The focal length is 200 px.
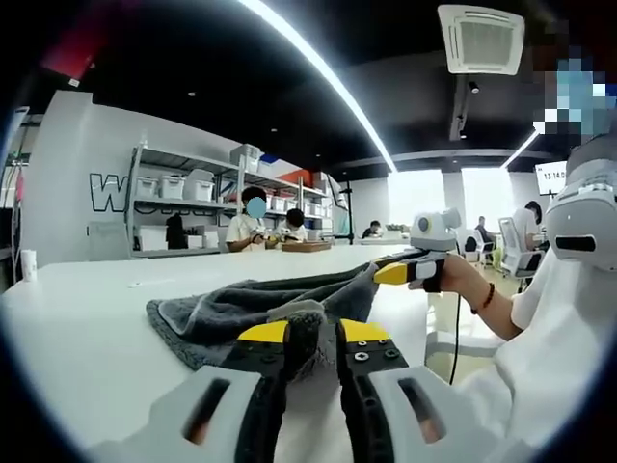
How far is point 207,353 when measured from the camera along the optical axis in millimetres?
151

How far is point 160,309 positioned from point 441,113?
4.173 metres

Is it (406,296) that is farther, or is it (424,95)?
(424,95)

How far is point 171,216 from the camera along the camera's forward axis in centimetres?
220.7

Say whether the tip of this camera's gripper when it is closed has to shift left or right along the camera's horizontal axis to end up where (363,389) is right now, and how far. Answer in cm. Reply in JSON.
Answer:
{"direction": "right", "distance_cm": 2.0}

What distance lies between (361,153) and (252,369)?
5129 millimetres

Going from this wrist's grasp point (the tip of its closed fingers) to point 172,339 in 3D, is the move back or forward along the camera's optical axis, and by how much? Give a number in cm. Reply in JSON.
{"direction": "forward", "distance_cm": 3.9}

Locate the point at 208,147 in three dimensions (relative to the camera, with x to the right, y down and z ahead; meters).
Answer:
(-1.688, -1.359, 2.840)

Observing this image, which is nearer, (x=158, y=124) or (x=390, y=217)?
(x=158, y=124)

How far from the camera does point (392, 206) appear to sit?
5703mm

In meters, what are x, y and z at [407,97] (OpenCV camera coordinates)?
(1.505, -2.081, 2.458)

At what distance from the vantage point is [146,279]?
16.94 inches

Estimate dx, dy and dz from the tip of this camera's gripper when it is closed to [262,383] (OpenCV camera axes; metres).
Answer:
(-0.014, 0.002, -0.070)

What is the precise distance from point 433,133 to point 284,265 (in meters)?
4.377

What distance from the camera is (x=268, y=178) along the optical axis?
3229mm

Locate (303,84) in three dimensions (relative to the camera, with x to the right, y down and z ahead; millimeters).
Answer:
(-114, -1928, 2202)

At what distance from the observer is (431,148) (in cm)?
409.2

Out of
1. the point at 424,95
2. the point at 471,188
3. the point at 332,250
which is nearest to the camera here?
the point at 332,250

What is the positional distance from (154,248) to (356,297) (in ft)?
7.935

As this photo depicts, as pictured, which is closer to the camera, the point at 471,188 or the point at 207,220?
the point at 207,220

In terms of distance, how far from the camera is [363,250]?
1348 millimetres

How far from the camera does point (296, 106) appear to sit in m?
2.711

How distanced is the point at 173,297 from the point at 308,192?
13.837ft

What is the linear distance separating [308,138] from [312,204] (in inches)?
55.59

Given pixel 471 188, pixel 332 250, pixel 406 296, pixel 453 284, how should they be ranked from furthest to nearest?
pixel 471 188
pixel 332 250
pixel 406 296
pixel 453 284

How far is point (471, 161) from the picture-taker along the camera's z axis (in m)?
4.167

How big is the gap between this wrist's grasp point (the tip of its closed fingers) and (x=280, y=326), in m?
0.031
